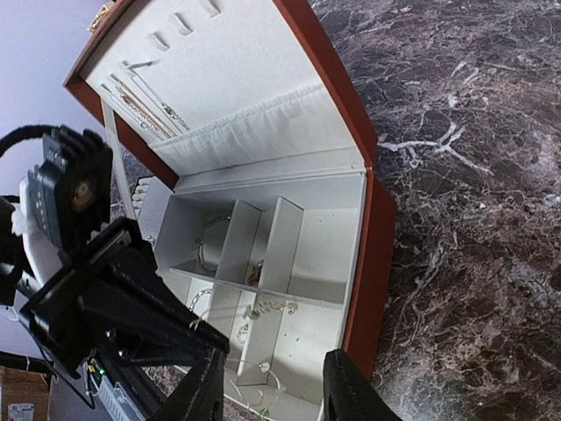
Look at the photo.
> How far does the hand need to go straight ahead to be even with the open red-brown box near (381, 254)?
Close to 9.9 cm.
> Is the closest approach of the TCP's axis to the open red-brown box near (381, 254) within 3 cm? Return a boolean.
False
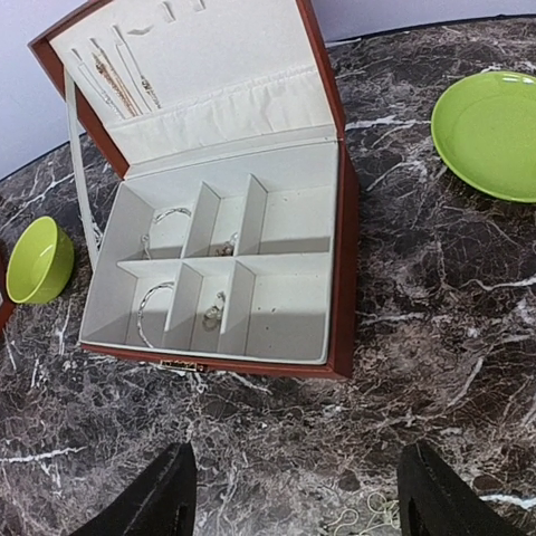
> How far does the hand need to go straight ahead to be even with the plate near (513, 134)?
Close to 25.0 cm.
> Is the closest approach of the TCP's axis to the box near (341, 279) within 2 cm? Return a boolean.
False
